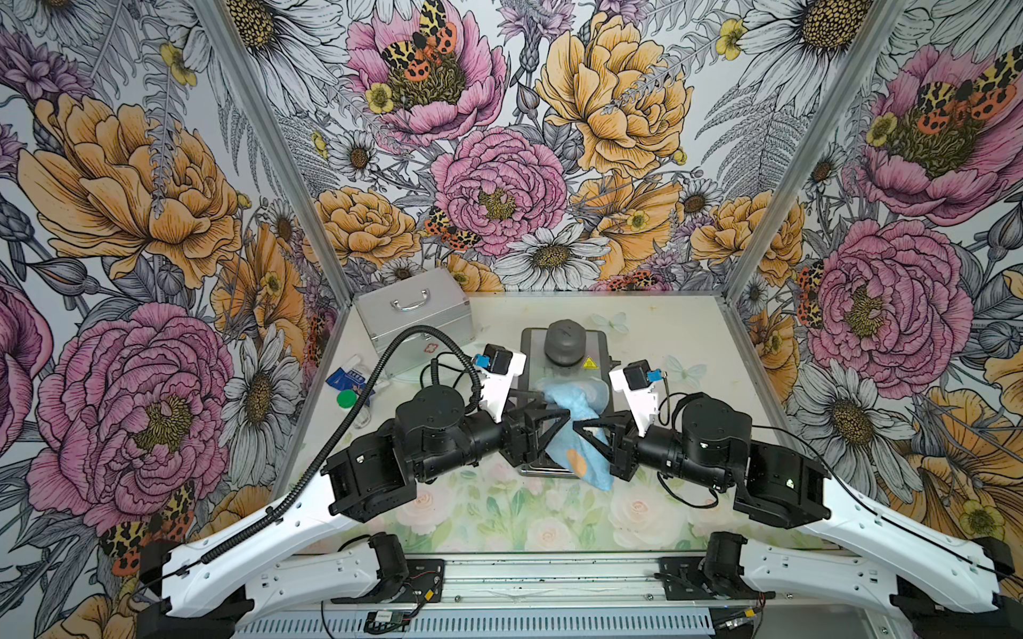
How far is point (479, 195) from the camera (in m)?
1.02
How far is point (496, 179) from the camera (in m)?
0.99
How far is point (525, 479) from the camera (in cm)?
87.9
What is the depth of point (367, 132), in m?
0.90
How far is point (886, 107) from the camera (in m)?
0.74
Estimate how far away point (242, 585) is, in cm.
43.2
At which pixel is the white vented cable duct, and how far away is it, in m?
(345, 624), 0.714 m
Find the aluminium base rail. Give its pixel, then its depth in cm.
(521, 581), 76.9 cm
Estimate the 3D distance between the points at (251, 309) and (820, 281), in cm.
123.9
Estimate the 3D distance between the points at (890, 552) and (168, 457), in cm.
97.2
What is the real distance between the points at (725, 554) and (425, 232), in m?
0.98
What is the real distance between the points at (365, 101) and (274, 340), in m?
0.56
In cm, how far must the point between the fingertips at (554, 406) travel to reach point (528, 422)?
9.2
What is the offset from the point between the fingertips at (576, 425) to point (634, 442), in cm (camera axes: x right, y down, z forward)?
6.2, 0.0, -9.0
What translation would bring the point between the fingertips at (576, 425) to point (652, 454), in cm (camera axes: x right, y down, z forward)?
8.7, 1.7, -8.5
